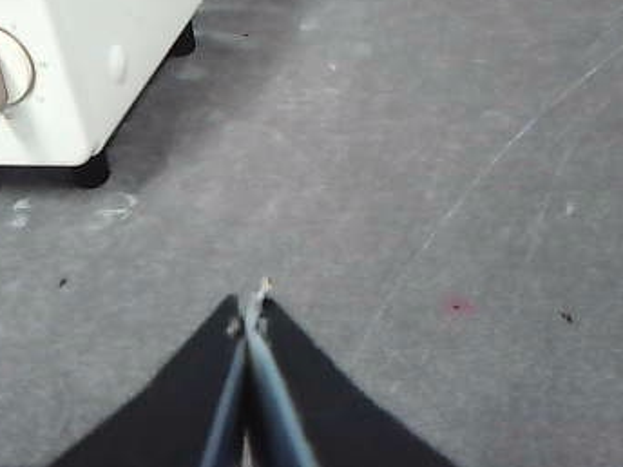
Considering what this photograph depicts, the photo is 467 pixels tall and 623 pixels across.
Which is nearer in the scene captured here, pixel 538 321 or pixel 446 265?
pixel 538 321

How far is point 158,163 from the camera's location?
15.76 inches

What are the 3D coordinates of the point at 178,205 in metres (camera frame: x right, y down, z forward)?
(-0.061, -0.013, 0.370)

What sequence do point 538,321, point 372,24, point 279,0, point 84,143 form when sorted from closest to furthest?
1. point 538,321
2. point 84,143
3. point 372,24
4. point 279,0

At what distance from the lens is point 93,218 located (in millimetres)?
369

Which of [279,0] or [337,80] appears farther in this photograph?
[279,0]

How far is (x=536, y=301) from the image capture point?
11.91 inches

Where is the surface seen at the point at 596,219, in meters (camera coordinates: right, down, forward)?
(0.112, -0.006, 0.334)

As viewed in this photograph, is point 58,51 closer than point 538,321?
No

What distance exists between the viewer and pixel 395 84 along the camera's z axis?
1.448 ft

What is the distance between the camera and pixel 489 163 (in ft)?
1.222

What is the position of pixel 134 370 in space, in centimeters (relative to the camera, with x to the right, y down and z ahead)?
(-6.3, 4.9, 29.3)

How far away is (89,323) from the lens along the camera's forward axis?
0.314m

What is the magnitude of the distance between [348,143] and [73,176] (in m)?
0.135

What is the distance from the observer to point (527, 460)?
0.827 feet

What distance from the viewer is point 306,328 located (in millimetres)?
302

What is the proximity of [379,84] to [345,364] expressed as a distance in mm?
203

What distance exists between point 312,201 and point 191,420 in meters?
0.276

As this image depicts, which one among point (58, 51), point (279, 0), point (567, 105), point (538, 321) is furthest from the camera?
point (279, 0)

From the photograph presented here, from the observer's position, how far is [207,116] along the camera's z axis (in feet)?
1.418

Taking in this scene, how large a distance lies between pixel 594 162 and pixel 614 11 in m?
0.160

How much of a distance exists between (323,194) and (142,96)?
15.2 cm

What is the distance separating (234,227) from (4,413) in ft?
0.396
